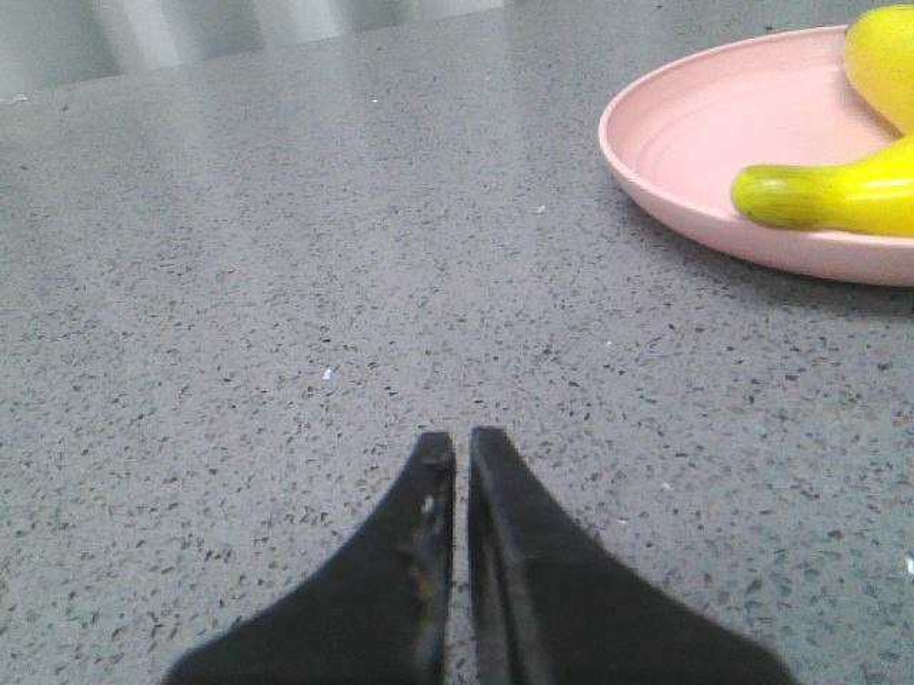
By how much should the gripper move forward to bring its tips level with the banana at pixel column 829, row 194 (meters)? Something like 0.087 meters.
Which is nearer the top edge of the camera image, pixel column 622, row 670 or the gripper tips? The gripper tips are nearer the top of the camera image than pixel column 622, row 670.
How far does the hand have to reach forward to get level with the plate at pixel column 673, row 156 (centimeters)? Looks like 21.0 centimeters.
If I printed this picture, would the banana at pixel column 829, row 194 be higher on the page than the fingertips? Yes.
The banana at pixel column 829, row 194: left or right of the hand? Right, that's it.
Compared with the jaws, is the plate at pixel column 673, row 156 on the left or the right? Right, judging by the image.
